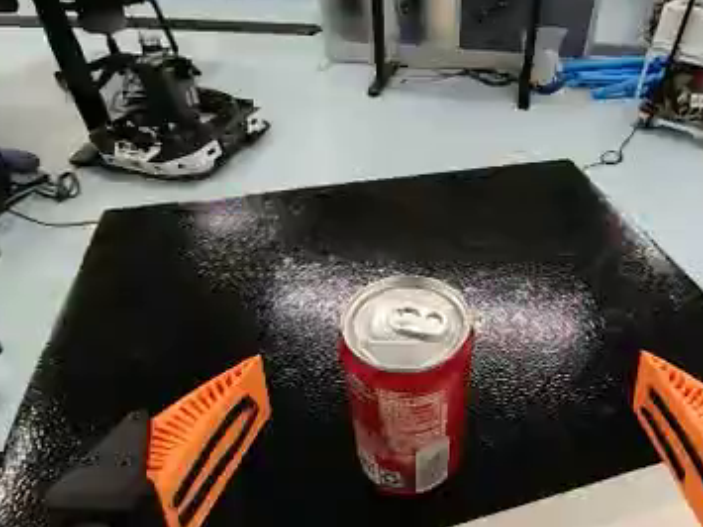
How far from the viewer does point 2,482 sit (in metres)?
0.280

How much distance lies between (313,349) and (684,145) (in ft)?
8.753

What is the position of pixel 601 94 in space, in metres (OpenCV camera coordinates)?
(1.526, -1.052, 2.689)

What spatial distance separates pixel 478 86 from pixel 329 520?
3117 millimetres

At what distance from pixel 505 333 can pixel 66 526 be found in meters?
0.262

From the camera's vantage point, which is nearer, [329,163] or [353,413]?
[353,413]

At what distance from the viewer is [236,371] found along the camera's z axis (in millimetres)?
173

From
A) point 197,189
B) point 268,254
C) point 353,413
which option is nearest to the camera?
point 353,413

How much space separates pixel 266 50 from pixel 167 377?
374.6cm

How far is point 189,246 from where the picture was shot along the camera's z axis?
0.425m

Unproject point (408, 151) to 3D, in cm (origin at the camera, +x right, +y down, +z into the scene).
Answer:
(28.1, -54.3, 230.0)

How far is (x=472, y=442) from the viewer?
0.261 metres

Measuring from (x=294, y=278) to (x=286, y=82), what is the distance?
117.63 inches

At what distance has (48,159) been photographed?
2383 mm

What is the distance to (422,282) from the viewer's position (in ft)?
0.688

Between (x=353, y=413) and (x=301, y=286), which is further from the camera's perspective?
(x=301, y=286)

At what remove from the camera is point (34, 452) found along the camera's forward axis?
0.291 meters

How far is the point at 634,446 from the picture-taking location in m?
0.243

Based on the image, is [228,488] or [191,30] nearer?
[228,488]

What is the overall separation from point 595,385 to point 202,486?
9.17 inches

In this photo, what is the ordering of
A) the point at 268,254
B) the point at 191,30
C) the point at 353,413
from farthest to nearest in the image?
the point at 191,30 → the point at 268,254 → the point at 353,413

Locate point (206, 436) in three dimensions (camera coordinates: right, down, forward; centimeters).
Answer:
(-4.2, 5.2, 15.3)

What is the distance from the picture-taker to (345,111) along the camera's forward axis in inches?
106.89
